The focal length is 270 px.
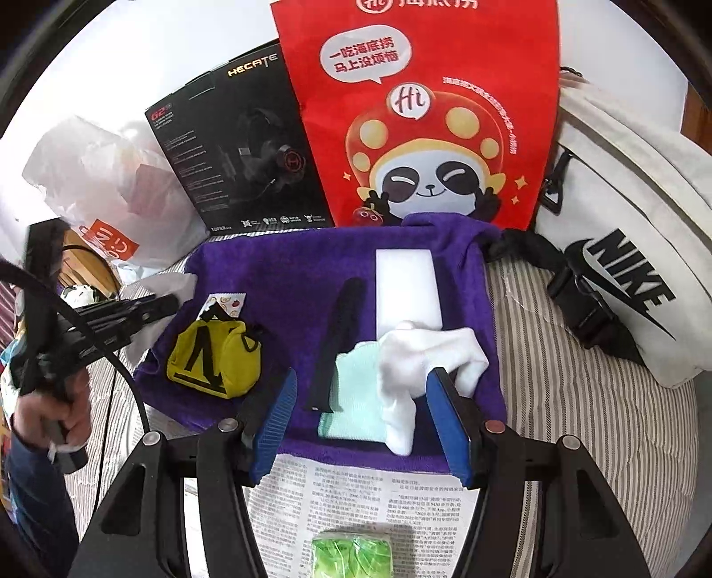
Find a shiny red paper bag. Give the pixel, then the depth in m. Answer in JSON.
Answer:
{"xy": [422, 111], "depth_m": 0.185}

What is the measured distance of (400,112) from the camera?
19.0 centimetres

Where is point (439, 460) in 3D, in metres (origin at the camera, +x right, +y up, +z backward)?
(0.048, -0.097, -0.142)

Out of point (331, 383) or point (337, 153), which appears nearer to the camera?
point (331, 383)

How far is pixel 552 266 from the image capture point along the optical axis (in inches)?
9.19

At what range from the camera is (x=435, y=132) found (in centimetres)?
19.6

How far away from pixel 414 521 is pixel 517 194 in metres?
0.294

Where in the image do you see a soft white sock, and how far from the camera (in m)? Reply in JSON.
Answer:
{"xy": [426, 356], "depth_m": 0.160}

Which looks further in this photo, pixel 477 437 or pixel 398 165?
pixel 398 165

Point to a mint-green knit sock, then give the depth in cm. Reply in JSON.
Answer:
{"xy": [351, 400], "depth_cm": 19.0}

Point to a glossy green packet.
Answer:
(351, 551)

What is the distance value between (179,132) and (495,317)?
1.332ft

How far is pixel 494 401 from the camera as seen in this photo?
0.156 meters

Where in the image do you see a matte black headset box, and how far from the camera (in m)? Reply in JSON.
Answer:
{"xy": [240, 151], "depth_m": 0.253}

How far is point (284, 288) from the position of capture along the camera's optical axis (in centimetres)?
28.0

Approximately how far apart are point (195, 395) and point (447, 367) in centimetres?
22.6

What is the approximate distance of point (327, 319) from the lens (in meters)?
0.250

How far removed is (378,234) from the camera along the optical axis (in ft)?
0.860

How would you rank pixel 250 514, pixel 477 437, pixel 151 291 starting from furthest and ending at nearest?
1. pixel 151 291
2. pixel 250 514
3. pixel 477 437

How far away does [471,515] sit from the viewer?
0.135 meters

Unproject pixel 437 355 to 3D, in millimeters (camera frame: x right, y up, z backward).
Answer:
(46, -33, -161)

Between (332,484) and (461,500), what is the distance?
9.4cm

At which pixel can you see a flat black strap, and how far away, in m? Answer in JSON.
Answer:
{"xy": [333, 343], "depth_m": 0.229}
